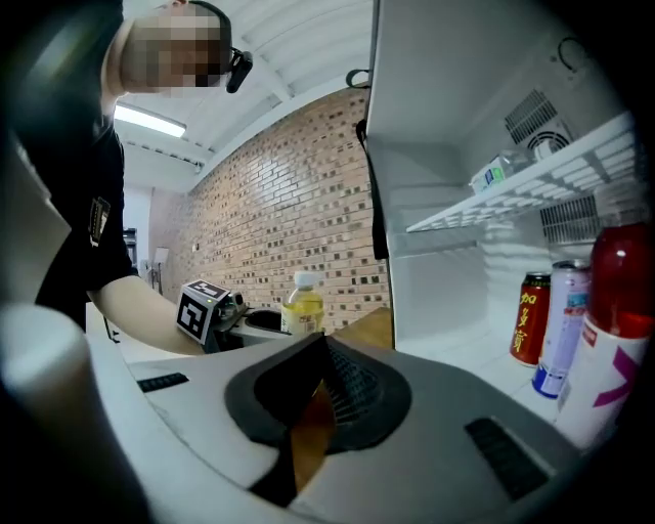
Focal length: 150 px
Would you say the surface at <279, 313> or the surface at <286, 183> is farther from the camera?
That's the surface at <286, 183>.
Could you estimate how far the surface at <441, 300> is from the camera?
Roughly 9.7 inches.
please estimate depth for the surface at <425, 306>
The camera is 10.0 inches from the surface at <425, 306>.
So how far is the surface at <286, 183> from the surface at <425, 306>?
About 53.7 inches, straight-line.
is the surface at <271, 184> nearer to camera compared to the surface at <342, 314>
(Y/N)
N
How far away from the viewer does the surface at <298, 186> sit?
Around 47.3 inches.
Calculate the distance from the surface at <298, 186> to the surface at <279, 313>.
roughly 46.7 inches
